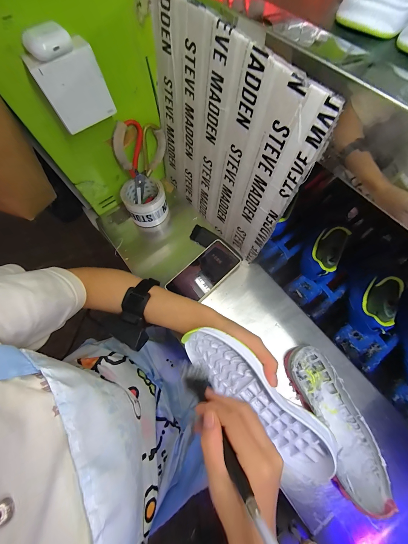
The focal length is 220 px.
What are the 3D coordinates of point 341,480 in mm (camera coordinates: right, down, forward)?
(209, 319, 336)

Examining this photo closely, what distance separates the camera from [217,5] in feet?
0.91

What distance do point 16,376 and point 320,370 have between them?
0.45m

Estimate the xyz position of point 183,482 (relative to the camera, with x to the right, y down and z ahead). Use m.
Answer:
(-0.040, 0.407, 0.425)

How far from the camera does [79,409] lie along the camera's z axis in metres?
0.23

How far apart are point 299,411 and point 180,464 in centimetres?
31.1

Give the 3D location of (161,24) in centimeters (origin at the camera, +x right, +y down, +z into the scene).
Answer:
(-6.4, -37.7, 33.5)

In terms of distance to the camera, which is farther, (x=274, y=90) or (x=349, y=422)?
(x=349, y=422)

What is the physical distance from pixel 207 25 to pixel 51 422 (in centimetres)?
47.4

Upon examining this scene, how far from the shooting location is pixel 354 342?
466 mm

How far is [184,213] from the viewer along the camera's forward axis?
0.71 meters

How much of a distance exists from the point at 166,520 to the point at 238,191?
1.991 ft

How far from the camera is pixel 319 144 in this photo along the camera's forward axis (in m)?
0.24

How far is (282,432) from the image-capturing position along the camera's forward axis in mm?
286

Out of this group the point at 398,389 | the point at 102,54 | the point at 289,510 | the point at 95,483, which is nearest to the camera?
the point at 95,483

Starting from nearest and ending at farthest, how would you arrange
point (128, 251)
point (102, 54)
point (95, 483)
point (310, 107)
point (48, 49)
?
1. point (95, 483)
2. point (310, 107)
3. point (48, 49)
4. point (102, 54)
5. point (128, 251)

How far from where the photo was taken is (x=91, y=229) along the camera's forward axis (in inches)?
25.28

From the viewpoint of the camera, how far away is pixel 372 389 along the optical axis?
1.334 ft

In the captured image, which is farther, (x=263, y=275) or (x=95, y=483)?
(x=263, y=275)

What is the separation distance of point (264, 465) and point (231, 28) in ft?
1.50

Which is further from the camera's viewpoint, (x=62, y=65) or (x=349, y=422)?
(x=349, y=422)

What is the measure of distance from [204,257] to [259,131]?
26.4cm

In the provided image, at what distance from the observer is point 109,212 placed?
57.7cm
